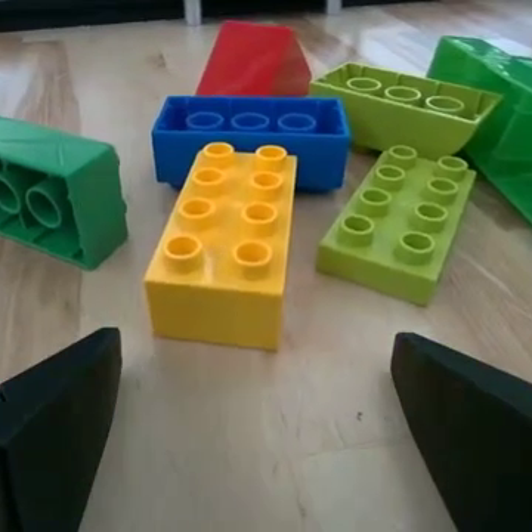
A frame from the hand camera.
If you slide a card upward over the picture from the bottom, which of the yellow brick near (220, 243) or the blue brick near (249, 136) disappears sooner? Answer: the yellow brick
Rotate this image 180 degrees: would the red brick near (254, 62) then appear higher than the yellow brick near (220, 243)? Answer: no
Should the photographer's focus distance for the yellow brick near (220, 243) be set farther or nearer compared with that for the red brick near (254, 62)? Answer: nearer
